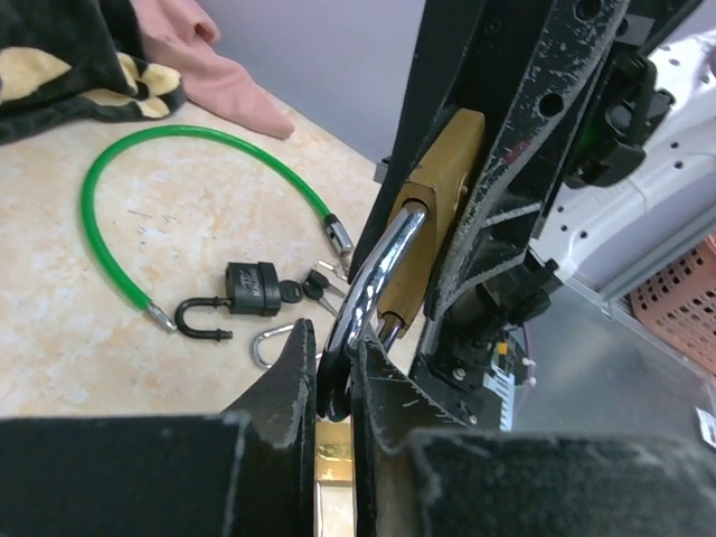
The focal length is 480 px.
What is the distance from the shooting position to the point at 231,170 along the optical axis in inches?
23.79

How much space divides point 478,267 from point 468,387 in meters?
0.41

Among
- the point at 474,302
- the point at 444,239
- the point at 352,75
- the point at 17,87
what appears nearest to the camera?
the point at 444,239

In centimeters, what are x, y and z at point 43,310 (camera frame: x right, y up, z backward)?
(-25.6, -3.4, -37.9)

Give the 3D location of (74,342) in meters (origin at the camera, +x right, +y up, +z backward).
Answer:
(-0.227, -0.060, -0.376)

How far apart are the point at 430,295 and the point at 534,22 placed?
0.351ft

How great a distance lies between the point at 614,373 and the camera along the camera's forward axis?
73.5 centimetres

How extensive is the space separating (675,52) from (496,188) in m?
0.28

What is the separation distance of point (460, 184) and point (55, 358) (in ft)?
1.15

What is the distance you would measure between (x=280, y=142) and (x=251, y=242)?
0.709 ft

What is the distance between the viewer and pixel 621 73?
0.879 ft

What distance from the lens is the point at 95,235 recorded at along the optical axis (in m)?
0.44

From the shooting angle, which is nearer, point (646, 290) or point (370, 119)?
point (370, 119)

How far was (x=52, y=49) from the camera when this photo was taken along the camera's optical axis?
449 mm

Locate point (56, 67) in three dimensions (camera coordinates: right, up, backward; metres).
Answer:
(-0.298, 0.198, -0.460)

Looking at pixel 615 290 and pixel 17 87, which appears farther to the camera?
pixel 615 290

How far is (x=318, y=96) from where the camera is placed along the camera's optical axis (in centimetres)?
82.9

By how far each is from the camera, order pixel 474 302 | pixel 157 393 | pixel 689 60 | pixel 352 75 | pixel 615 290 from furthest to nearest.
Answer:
pixel 615 290
pixel 352 75
pixel 474 302
pixel 157 393
pixel 689 60

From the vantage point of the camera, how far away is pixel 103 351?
1.254 ft

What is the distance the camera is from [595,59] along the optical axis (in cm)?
15.8

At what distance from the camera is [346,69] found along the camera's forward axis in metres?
0.79

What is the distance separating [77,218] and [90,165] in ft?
0.26

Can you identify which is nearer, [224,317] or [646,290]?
[224,317]
